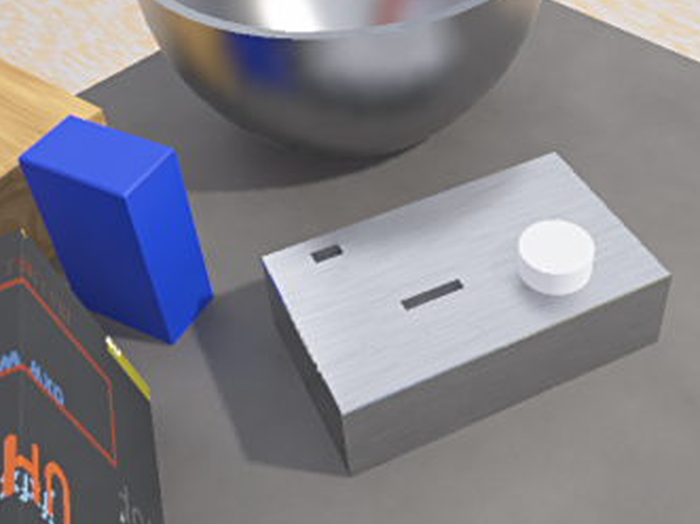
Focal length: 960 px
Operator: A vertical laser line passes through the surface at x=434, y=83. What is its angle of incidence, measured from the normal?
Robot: approximately 78 deg
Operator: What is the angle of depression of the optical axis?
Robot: approximately 47 deg
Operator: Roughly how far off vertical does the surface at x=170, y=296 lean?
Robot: approximately 0 deg
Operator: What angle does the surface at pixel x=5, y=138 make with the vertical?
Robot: approximately 90 deg
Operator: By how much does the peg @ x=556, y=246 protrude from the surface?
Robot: approximately 1.0 cm
